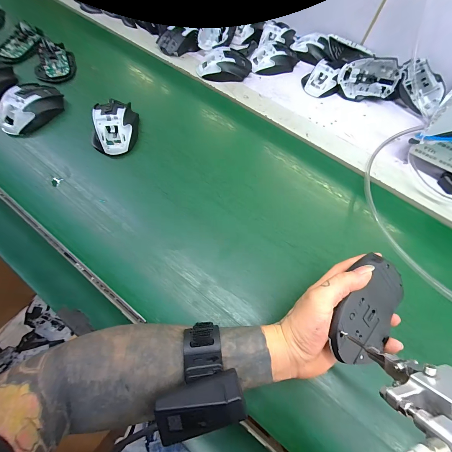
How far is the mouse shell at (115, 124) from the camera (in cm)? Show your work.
Opposite edges: (114, 99), (114, 156)
True size: about 10.0 cm
Size in the image = 156 - 99 = 57 px
Focal length: about 230 px
Distance = focal length * true size / size in the image = 230 * 10.0 / 57 = 40.4 cm
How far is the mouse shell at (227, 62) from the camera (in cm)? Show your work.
Opposite edges: (198, 66), (251, 65)
True size: about 11.3 cm
Size in the image = sqrt((251 - 198)^2 + (66 - 65)^2) = 53 px
Distance = focal length * true size / size in the image = 230 * 11.3 / 53 = 49.0 cm
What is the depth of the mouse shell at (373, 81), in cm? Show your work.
Opposite edges: (337, 80), (401, 76)
True size: about 13.3 cm
Size in the image = sqrt((401 - 337)^2 + (80 - 76)^2) = 64 px
Distance = focal length * true size / size in the image = 230 * 13.3 / 64 = 47.8 cm
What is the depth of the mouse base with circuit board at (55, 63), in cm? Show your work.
Opposite edges: (44, 37), (44, 82)
True size: about 9.1 cm
Size in the image = 82 - 37 = 45 px
Distance = focal length * true size / size in the image = 230 * 9.1 / 45 = 46.5 cm
